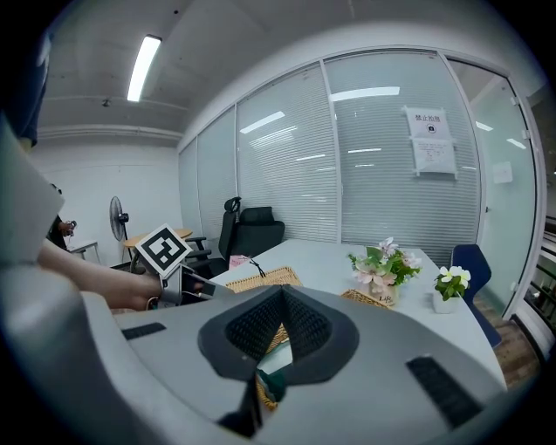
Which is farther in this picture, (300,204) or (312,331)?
(300,204)

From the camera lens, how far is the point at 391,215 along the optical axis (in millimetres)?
713

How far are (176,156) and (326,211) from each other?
12.056 ft

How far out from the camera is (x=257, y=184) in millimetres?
1300

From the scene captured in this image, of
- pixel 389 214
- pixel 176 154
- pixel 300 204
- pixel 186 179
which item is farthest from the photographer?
pixel 176 154

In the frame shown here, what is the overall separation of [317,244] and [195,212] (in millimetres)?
2319

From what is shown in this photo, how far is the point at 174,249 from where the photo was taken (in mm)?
170

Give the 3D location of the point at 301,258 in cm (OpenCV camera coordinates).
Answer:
(13.4, 20.8, 73.2)

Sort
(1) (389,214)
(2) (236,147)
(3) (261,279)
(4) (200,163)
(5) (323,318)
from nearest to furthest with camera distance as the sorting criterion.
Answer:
(5) (323,318) < (3) (261,279) < (1) (389,214) < (2) (236,147) < (4) (200,163)

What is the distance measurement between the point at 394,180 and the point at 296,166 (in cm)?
73.6

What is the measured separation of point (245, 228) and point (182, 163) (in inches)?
102.79

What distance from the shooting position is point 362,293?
28.1 cm

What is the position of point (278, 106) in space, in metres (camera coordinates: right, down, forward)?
(0.001, -1.129, 1.028)

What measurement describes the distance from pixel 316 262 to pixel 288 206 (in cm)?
58.9

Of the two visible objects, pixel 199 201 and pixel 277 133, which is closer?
pixel 277 133

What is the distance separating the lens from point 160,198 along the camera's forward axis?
2.420 m

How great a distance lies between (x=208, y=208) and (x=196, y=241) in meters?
0.743

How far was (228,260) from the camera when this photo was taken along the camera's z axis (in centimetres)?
119.7

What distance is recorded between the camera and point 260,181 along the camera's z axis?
1266 millimetres

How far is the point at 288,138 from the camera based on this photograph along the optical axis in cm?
103.3

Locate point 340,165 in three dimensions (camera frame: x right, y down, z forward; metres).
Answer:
(0.453, -0.415, 0.852)

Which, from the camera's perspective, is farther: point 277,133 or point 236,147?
point 236,147

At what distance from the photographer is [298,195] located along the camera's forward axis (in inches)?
41.88
